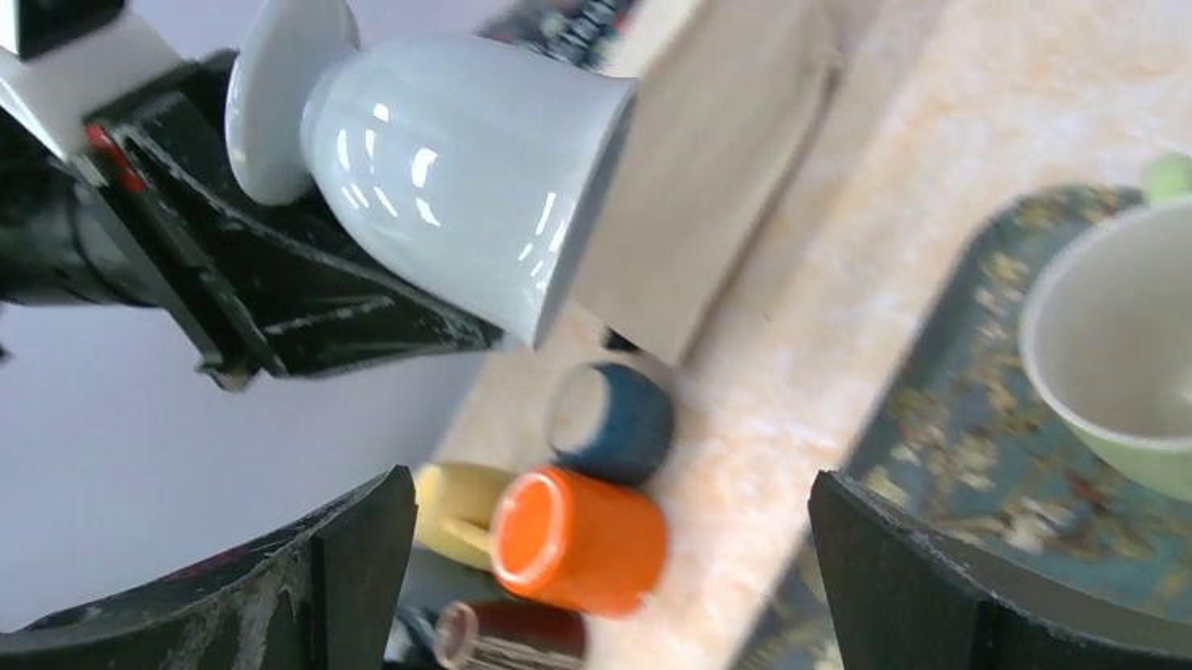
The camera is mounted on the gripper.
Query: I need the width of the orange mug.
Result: 3.2 inches
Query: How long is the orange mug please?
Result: 4.5 inches
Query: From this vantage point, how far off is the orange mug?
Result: 16.6 inches
